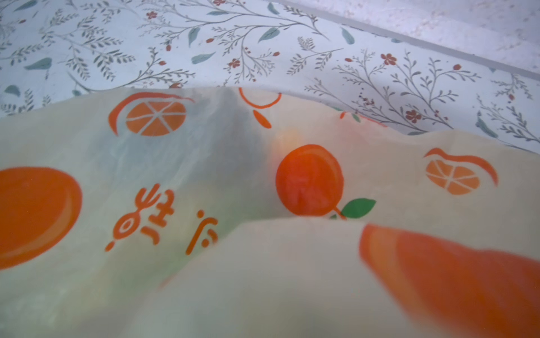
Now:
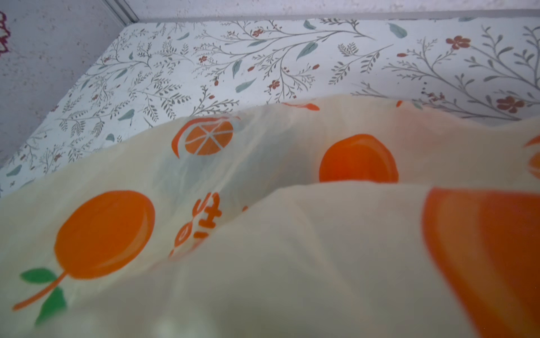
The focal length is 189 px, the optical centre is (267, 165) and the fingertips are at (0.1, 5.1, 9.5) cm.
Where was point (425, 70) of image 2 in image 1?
[364, 77]
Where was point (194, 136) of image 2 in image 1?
[138, 113]
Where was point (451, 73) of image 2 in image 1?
[381, 84]
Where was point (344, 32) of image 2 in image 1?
[304, 26]
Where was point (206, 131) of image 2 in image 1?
[153, 109]
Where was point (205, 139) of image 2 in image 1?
[152, 118]
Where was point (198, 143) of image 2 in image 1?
[142, 122]
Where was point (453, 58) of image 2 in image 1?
[384, 71]
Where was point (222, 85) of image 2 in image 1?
[176, 52]
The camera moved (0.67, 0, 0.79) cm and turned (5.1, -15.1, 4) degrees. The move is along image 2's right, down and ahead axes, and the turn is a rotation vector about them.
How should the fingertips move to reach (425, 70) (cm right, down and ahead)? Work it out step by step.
In image 1: (364, 77)
Lens distortion: small
Without the rotation = (364, 77) rotated by (-5.1, 15.1, -4) degrees = (425, 73)
Parallax in y = 73 - 70 = 3 px, too small to triangulate
Estimated depth ≈ 18.5 cm
Right of the camera ≈ 15.5 cm
Down from the camera ≈ -8.7 cm
From the fingertips = (right, down, depth) - fingertips = (15.5, -8.7, 18.5) - (0.1, 5.1, 9.5) = (15.4, -13.8, 9.0) cm
Would the fingertips close on that exact spot? no
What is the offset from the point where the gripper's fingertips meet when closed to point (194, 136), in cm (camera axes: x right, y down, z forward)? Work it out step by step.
In image 1: (138, 113)
Lens distortion: small
Without the rotation = (138, 113) rotated by (-5.1, 15.1, -4) degrees = (200, 142)
Parallax in x = 200 - 194 = 6 px, too small to triangulate
Estimated depth ≈ 14.6 cm
Right of the camera = (x - centre x) × depth / focal length = (194 - 267) × 14.6 / 189 = -5.6 cm
Down from the camera = (y - centre y) × depth / focal length = (136 - 165) × 14.6 / 189 = -2.2 cm
From the fingertips = (right, down, depth) - fingertips = (-5.6, -2.2, 14.6) - (0.1, 5.1, 9.5) = (-5.7, -7.3, 5.1) cm
Would the fingertips close on that exact spot? no
